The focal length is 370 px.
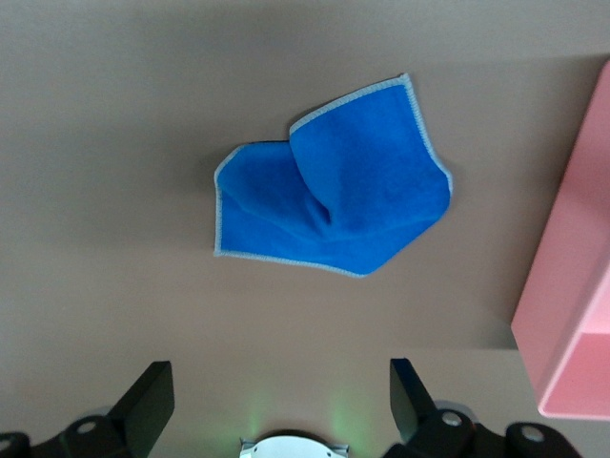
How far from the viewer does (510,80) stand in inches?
11.33

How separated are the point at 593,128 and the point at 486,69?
0.312ft

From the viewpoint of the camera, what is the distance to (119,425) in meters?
0.112

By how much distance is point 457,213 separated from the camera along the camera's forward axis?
1.171ft

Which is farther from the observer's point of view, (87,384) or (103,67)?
(87,384)

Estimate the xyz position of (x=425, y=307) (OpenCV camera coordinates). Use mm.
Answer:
(138, 90, 428)

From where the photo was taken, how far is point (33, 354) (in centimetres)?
54.1

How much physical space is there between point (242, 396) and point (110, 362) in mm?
201

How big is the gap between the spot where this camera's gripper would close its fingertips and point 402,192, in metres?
0.207

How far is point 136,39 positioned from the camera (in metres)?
0.292

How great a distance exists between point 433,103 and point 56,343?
1.887 ft

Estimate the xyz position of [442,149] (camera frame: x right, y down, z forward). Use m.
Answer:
(0.119, -0.071, 0.323)

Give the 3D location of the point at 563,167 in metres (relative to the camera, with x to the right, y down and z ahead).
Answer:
(0.227, -0.056, 0.323)

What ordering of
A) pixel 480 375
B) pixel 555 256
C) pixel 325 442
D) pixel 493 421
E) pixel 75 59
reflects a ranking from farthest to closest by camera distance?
pixel 325 442 → pixel 493 421 → pixel 480 375 → pixel 555 256 → pixel 75 59

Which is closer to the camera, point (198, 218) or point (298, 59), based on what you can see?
point (298, 59)

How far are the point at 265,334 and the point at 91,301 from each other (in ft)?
0.741

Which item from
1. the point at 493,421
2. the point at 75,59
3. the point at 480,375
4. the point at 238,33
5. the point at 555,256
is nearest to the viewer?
the point at 238,33

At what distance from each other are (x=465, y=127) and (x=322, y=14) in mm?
148

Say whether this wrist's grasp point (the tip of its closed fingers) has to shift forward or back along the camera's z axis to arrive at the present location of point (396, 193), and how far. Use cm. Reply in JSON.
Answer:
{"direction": "forward", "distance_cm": 15.9}

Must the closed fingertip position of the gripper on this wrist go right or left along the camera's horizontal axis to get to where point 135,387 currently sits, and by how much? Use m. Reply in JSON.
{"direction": "left", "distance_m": 0.048}

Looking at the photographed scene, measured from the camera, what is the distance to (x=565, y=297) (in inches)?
12.42

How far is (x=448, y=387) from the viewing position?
0.509m

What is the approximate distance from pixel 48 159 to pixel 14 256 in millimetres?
156

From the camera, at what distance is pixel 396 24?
273mm

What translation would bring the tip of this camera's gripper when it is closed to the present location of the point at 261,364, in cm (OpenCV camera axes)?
(-5.2, 12.5, 34.6)

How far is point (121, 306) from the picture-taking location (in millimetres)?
469

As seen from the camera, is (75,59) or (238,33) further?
(75,59)
